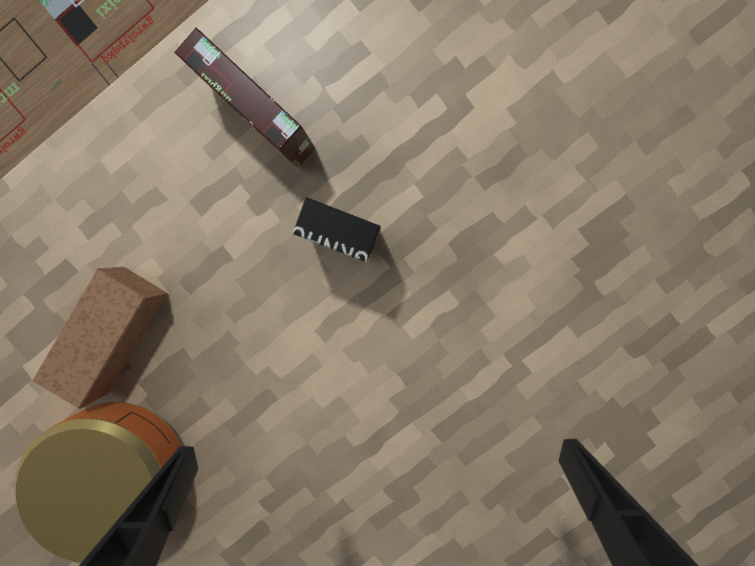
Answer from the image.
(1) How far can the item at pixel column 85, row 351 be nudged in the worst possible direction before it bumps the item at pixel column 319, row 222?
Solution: about 93 millimeters
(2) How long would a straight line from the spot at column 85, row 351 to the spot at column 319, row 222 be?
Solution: about 154 millimeters
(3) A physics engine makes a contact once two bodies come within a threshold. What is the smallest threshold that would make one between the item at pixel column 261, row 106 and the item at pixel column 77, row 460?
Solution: about 173 millimeters
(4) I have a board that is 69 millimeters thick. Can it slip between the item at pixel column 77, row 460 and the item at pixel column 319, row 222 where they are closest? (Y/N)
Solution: Y
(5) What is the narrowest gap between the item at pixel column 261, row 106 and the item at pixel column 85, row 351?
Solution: about 109 millimeters
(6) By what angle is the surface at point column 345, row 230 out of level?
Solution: about 0 degrees
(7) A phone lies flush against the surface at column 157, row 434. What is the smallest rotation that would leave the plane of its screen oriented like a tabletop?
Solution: about 90 degrees
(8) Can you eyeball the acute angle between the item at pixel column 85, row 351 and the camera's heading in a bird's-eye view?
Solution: about 30 degrees
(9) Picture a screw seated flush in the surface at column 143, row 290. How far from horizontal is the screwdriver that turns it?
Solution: about 1 degree
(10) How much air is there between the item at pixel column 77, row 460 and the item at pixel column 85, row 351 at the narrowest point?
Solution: about 4 millimeters
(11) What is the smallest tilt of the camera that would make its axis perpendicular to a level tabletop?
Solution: about 4 degrees
